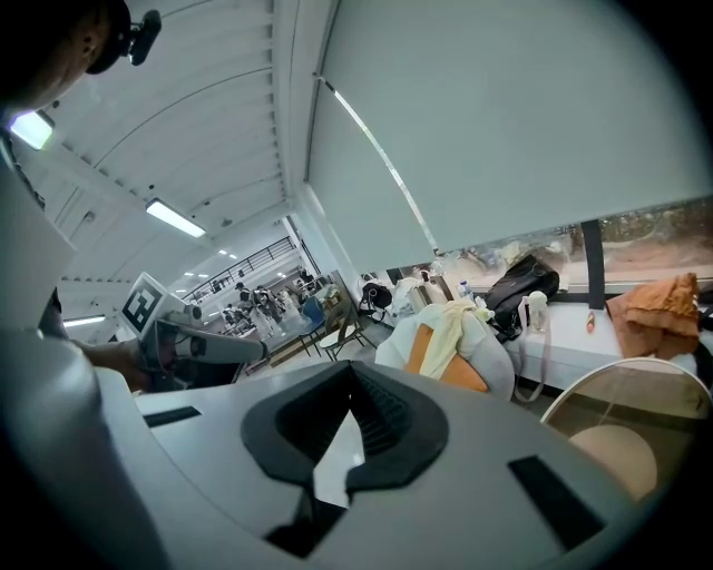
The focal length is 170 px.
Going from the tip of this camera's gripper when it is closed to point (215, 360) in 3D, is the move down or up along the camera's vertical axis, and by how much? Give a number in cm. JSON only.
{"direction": "down", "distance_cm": 3.7}

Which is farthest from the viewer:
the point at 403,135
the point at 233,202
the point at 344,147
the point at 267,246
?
the point at 267,246

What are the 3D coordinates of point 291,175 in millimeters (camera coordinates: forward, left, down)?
(2302, 970, -1661)

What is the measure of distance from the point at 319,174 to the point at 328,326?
1.986 metres

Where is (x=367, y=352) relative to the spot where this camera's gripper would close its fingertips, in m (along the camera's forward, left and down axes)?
(1.777, -0.167, 0.781)

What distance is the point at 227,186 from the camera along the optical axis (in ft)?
6.483

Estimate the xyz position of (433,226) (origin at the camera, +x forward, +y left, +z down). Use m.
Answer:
(0.980, -0.509, -0.347)

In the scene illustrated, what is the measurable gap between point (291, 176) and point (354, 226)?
147.0 centimetres

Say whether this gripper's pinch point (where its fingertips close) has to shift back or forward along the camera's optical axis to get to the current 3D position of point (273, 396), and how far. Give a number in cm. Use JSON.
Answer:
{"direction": "back", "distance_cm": 5.0}

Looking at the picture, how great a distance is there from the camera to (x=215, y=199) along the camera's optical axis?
6.684ft

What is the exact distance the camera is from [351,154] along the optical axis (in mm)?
1254

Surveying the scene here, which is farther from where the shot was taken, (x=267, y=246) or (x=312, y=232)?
(x=267, y=246)

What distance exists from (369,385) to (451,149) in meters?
0.975

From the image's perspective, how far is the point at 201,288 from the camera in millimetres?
3945

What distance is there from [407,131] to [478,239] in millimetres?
714

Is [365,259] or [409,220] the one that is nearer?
[409,220]

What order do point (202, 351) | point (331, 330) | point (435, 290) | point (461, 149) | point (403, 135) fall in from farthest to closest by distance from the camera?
point (331, 330) → point (435, 290) → point (403, 135) → point (461, 149) → point (202, 351)

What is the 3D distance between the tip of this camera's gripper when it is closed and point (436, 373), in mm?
777

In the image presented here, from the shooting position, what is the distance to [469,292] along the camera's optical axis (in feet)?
3.005

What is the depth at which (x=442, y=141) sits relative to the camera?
620 mm

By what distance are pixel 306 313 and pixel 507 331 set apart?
8.694ft

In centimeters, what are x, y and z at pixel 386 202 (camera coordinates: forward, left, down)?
(125.0, -25.8, -62.8)

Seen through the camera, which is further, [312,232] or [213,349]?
[312,232]

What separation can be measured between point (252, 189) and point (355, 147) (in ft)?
7.247

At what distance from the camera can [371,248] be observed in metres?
1.881

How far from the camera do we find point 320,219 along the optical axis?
102.96 inches

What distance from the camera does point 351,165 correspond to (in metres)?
1.341
